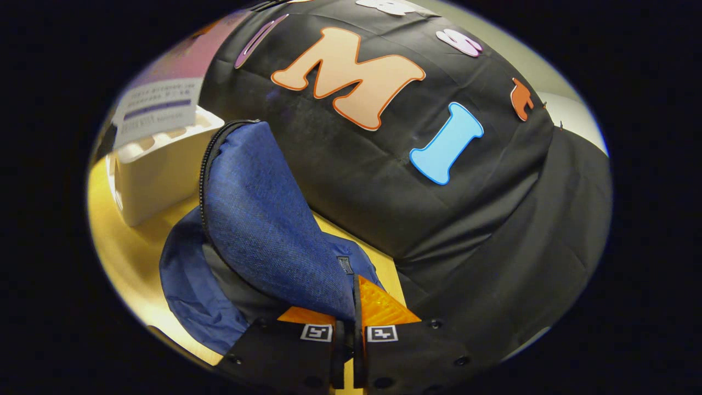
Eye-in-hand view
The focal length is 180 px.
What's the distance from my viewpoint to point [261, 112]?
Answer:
17.9 inches
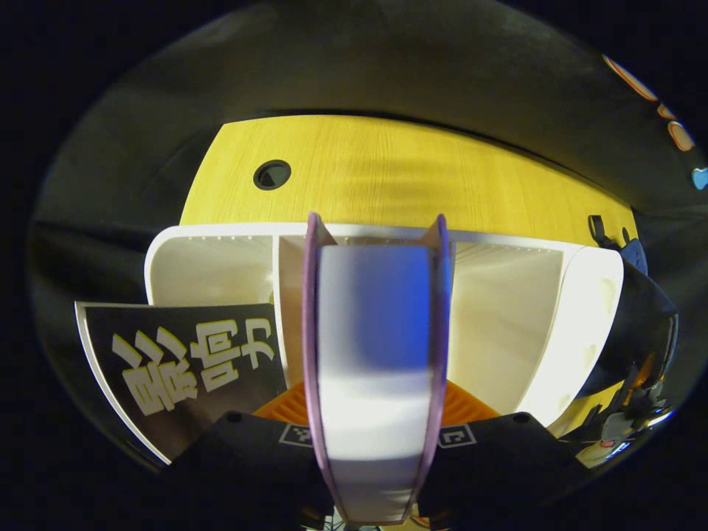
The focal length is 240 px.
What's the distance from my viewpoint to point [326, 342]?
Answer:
2.7 inches
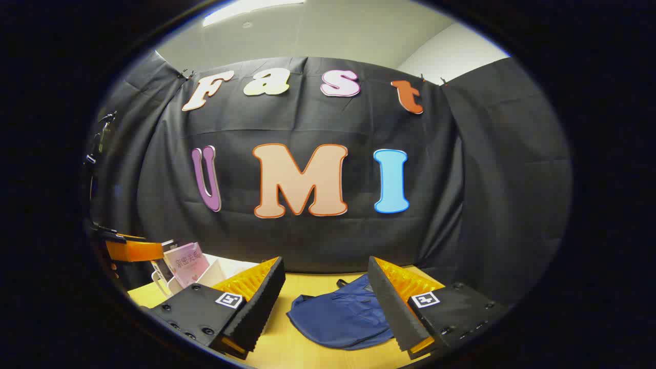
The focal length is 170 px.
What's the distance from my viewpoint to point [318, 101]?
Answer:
25.2 inches
